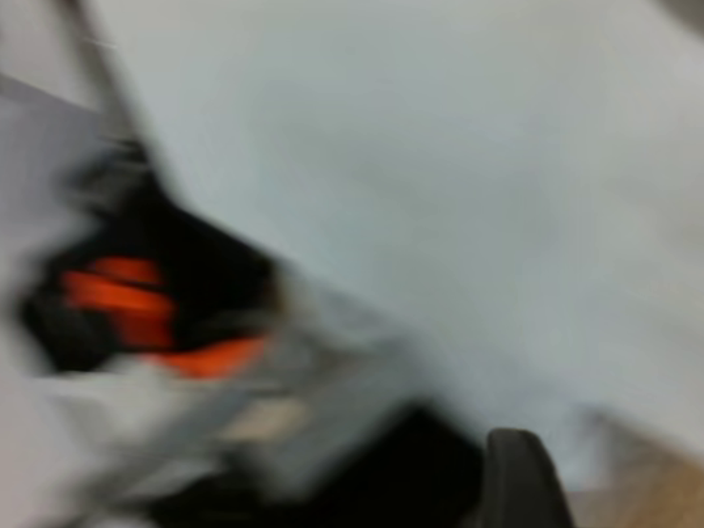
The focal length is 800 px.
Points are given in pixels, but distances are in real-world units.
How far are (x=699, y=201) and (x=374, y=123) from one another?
0.641ft

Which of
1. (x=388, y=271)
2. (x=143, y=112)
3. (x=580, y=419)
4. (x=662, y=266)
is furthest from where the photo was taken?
(x=143, y=112)

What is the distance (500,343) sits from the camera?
1.595 ft

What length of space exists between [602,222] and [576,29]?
0.092 metres

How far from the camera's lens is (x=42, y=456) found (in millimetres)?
1348

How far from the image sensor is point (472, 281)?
0.473 meters

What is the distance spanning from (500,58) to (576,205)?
77 mm

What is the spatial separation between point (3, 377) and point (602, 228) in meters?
1.327

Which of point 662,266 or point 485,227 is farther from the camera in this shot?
point 485,227

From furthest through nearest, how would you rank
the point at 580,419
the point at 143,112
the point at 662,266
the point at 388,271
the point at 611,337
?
the point at 143,112, the point at 388,271, the point at 580,419, the point at 611,337, the point at 662,266

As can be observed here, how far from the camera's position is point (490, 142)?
15.68 inches

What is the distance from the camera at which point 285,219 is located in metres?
0.621

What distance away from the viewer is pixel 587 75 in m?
0.334

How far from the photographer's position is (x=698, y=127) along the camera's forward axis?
1.014 feet

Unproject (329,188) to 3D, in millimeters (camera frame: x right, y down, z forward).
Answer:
(-15, -52, 543)

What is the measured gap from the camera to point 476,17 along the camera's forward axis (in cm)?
36.3

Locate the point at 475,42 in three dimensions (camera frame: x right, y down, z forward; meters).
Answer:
(0.057, -0.102, 0.371)

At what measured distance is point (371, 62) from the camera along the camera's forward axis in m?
0.435

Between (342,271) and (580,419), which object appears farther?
(342,271)

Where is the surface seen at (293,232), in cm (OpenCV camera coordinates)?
(-4.6, -2.5, 62.4)

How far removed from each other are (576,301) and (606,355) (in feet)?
0.108

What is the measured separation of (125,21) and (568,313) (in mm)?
438

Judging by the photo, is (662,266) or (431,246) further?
(431,246)
